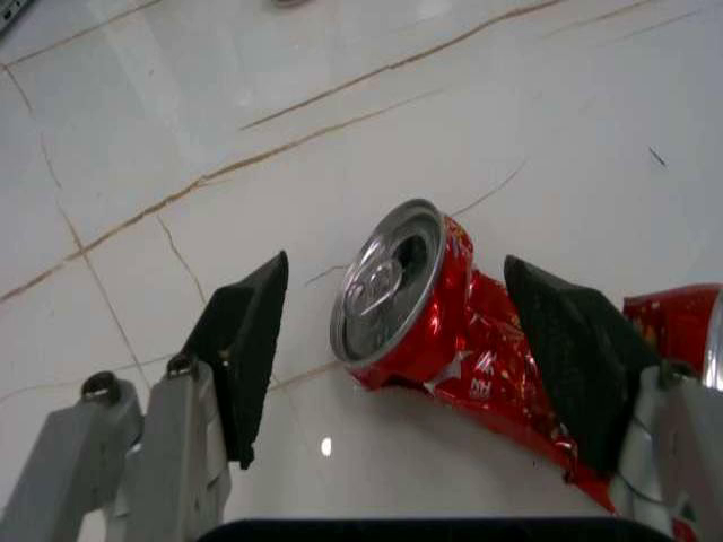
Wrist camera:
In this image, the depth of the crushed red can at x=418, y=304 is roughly 11.9 cm.
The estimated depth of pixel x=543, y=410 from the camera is 11.9 cm.
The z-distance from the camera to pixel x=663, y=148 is 17.8 cm.
